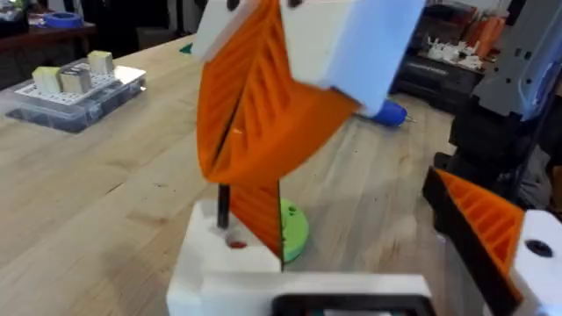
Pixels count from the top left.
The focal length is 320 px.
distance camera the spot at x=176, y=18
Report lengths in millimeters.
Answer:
2609 mm.
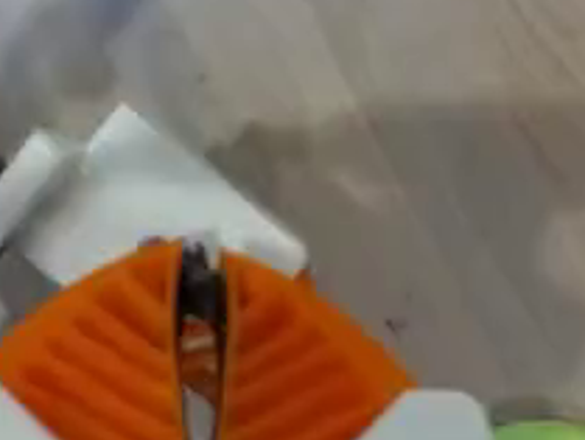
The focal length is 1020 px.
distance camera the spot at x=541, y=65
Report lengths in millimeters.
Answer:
380 mm.
